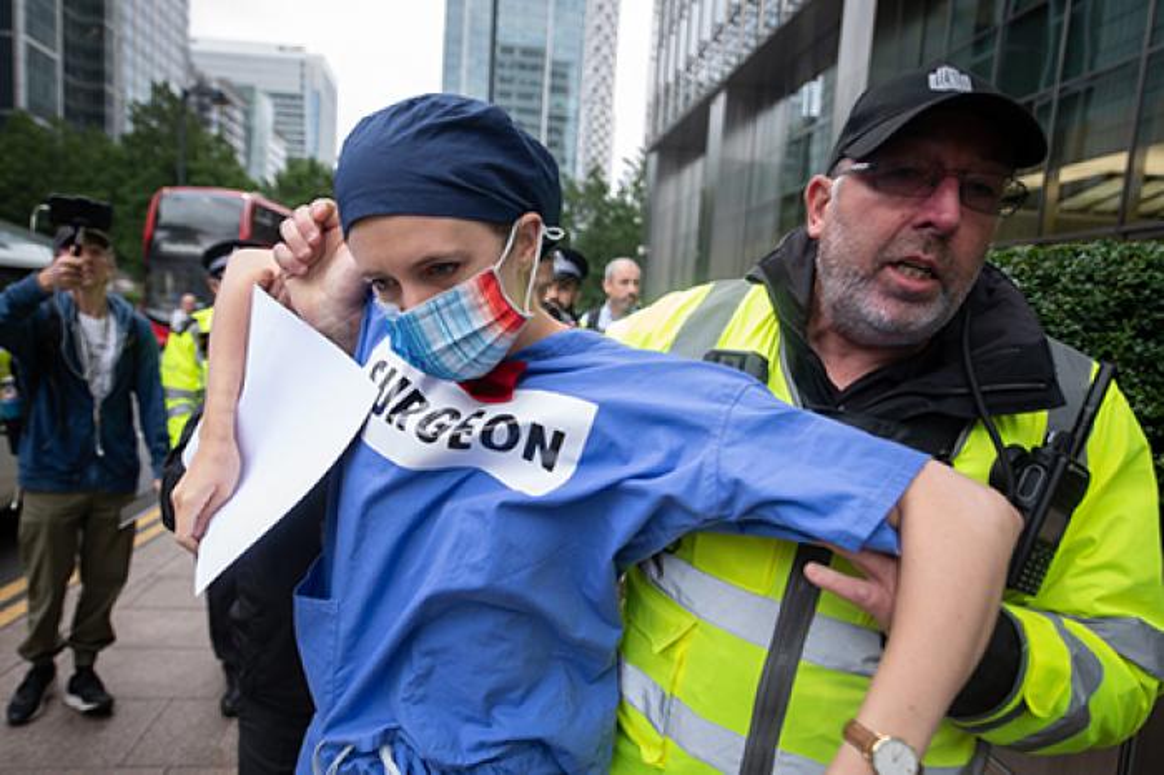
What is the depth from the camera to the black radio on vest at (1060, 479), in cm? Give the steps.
Opposite edges: (1112, 366), (1009, 590)
Actual span across the view: about 39.4 cm
Apparent span = sqrt((1112 - 1009)^2 + (590 - 366)^2) = 247 px
Focal length: about 730 px
Distance from the camera = focal length * actual span / apparent span = 730 * 39.4 / 247 = 116.4 cm
